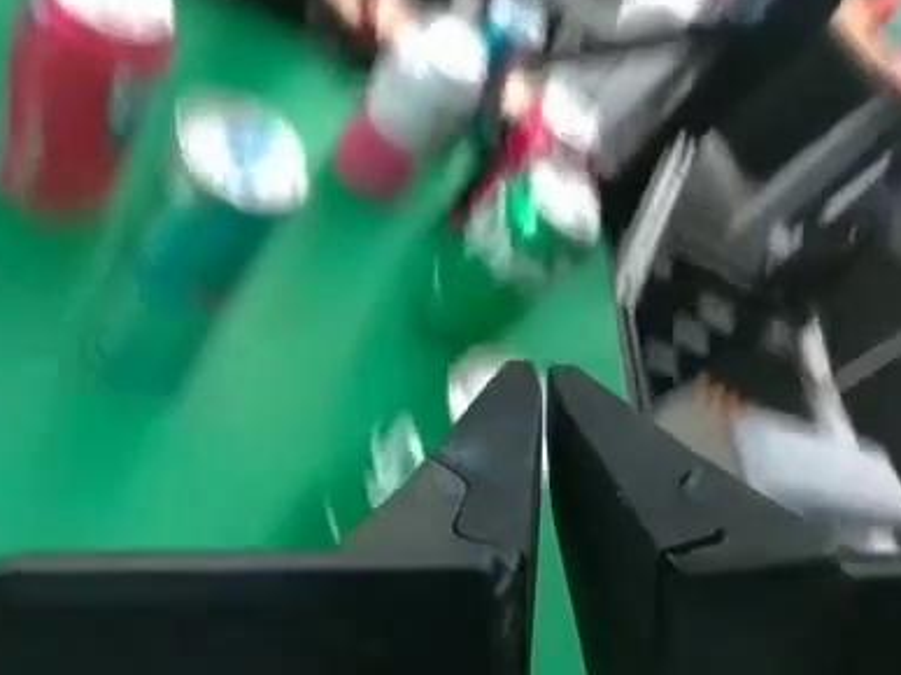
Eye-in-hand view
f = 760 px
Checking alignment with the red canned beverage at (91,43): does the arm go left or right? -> I'm going with left.
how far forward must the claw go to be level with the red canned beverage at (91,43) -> The red canned beverage at (91,43): 23 cm.
